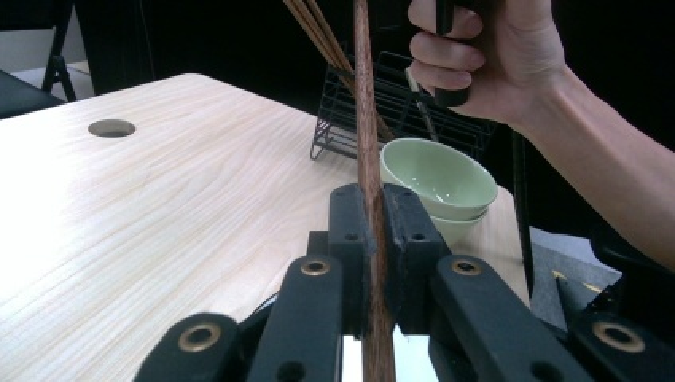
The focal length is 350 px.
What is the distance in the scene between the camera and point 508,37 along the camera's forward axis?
223 mm

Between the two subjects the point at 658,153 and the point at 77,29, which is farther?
the point at 77,29

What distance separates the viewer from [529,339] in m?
0.05

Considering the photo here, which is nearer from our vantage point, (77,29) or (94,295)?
(94,295)

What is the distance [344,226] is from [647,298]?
0.50m

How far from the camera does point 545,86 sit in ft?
0.79

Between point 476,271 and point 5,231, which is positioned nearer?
point 476,271

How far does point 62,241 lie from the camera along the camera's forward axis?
0.28m

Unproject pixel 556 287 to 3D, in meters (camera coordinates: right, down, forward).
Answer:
(0.934, 0.414, 1.468)

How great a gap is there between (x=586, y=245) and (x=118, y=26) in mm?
2285

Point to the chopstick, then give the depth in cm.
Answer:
(366, 120), 12.5 cm

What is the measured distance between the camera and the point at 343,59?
39.0 cm

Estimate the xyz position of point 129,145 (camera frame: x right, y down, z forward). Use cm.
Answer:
(-24.5, -5.3, 40.3)

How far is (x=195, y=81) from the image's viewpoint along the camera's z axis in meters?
0.60

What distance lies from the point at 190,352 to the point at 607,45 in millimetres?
1203

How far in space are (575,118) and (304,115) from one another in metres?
0.43

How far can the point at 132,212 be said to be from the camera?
12.52 inches

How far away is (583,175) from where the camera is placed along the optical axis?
0.889 ft
